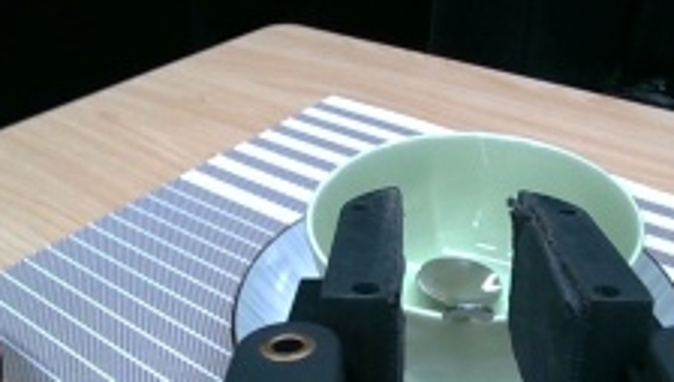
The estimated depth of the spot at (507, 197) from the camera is 0.283 meters.
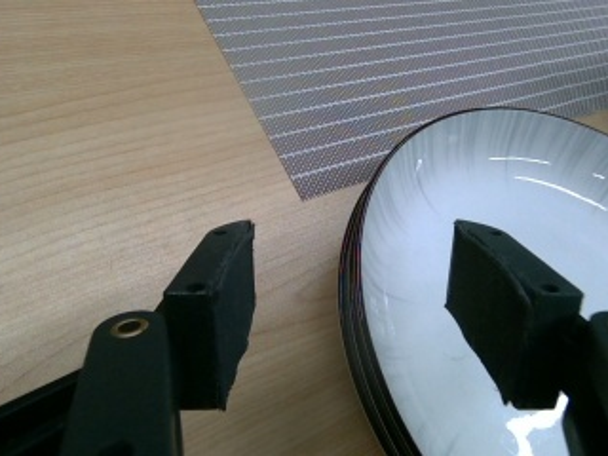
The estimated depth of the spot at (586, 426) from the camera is 0.064 meters.
